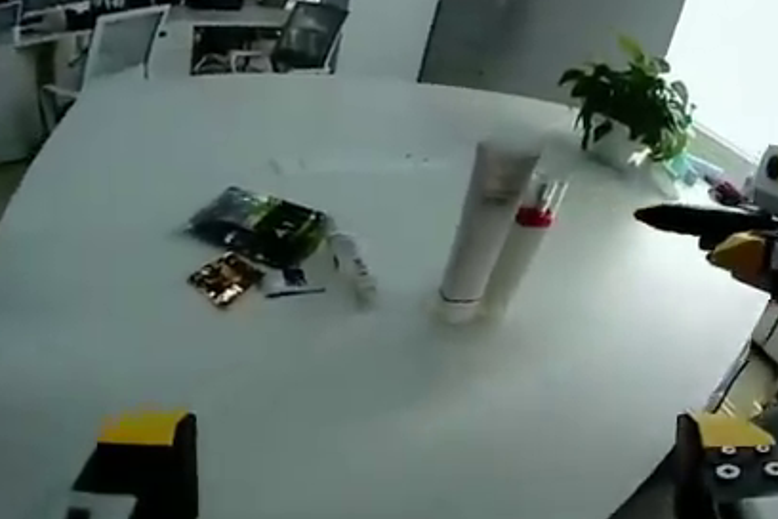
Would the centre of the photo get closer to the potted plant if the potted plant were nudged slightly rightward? no
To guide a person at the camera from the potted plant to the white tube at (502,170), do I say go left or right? left
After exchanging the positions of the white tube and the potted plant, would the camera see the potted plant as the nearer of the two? yes
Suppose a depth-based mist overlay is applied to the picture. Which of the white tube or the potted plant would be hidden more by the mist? the potted plant
